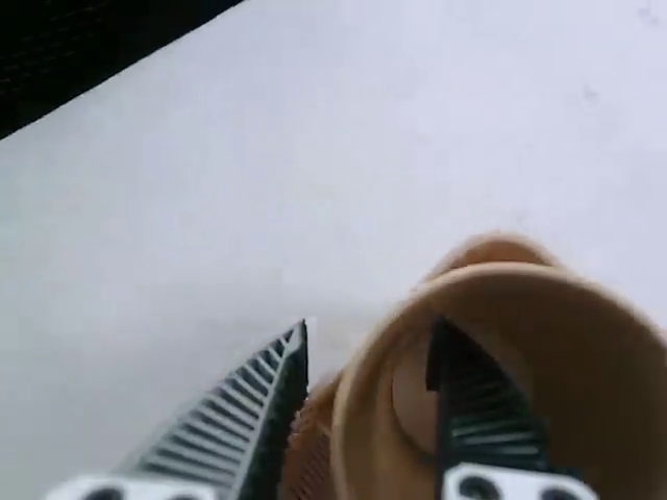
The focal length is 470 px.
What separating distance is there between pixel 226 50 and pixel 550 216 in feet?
0.696

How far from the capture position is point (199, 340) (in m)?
0.269

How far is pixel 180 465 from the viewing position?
3.39 inches

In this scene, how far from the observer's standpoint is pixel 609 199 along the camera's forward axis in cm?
26.4

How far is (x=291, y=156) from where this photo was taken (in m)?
0.278

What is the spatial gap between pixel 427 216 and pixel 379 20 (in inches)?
4.74

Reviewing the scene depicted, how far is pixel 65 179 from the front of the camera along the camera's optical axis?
0.939 feet

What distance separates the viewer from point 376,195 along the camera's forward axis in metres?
0.272

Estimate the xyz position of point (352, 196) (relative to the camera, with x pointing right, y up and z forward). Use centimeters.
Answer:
(1.7, 2.8, 27.3)

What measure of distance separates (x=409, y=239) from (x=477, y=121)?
0.258 feet

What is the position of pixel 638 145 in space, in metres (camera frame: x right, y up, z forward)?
(0.176, 0.055, 0.266)

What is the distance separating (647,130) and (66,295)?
345mm

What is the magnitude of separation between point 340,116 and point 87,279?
6.94 inches

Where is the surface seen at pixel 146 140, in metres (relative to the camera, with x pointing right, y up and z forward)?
(-0.106, 0.062, 0.285)

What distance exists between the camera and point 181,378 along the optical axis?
0.265 meters

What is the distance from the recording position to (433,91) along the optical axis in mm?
276

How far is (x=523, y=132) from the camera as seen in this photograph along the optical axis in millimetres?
271

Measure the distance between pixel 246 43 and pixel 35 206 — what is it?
0.160m
